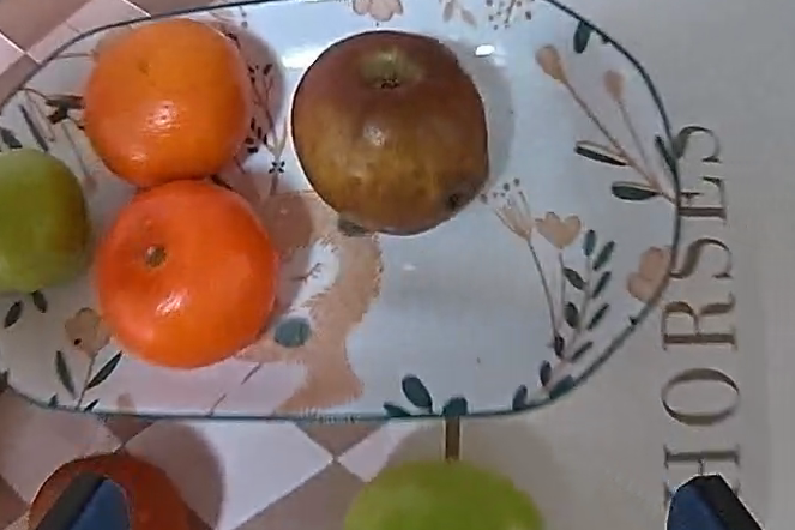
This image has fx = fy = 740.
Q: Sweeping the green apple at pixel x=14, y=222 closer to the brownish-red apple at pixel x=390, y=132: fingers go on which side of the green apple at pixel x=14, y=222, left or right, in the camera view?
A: Left.
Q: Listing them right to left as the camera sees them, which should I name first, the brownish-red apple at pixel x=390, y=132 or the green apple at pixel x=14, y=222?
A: The brownish-red apple.
